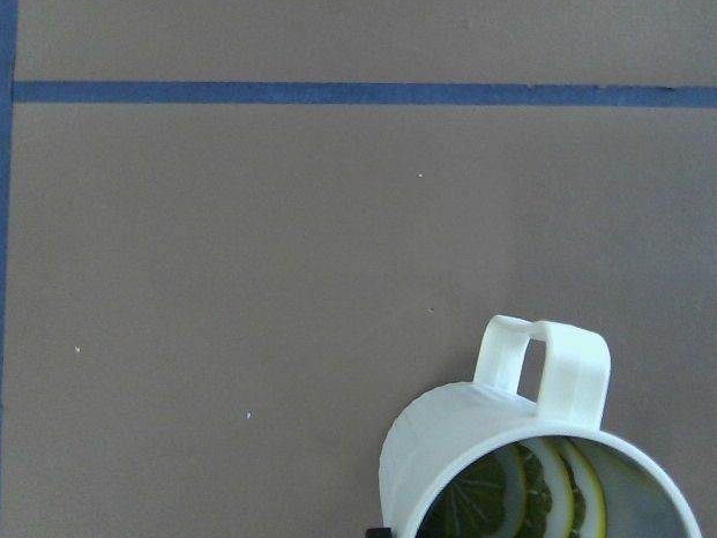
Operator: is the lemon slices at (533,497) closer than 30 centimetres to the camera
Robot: Yes
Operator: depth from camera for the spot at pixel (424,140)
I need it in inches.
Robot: 9.5
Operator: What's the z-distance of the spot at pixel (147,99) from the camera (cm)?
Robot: 23.9
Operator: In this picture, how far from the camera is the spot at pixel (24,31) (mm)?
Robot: 239
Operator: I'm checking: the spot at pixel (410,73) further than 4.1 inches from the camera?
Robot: Yes
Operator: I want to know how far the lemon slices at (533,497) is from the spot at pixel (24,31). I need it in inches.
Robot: 11.4
